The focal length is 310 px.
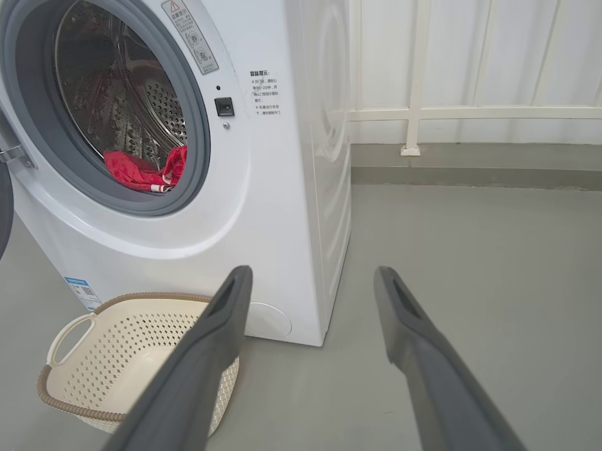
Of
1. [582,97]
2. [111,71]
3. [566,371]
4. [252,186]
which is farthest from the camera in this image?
[582,97]

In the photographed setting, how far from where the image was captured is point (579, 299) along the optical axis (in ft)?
1.940

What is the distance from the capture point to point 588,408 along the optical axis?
1.395 ft

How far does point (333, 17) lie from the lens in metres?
0.459

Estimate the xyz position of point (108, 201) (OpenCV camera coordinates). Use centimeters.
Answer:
(-31.1, -3.8, 49.4)

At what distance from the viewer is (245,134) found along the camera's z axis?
0.369m

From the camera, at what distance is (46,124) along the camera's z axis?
45.6 cm

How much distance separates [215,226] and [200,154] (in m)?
0.114

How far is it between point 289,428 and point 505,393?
0.334 metres

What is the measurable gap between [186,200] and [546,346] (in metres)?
0.644

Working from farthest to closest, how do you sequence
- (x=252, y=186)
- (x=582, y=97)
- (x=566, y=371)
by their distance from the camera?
(x=582, y=97) > (x=566, y=371) > (x=252, y=186)

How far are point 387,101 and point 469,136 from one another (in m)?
0.353

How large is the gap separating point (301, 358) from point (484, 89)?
0.986 m

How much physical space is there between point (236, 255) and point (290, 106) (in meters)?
0.239

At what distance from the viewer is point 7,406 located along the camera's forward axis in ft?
1.745

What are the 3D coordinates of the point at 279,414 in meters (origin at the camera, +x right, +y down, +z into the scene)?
(-0.033, 0.296, 0.476)

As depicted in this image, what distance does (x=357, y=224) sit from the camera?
2.958ft

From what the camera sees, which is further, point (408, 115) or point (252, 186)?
point (408, 115)

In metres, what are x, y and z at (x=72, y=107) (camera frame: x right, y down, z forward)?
(-0.381, -0.197, 0.503)

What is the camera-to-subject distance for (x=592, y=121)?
0.998m

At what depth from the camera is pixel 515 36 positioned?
873 millimetres

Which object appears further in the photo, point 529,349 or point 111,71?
point 111,71

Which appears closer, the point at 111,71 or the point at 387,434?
the point at 387,434
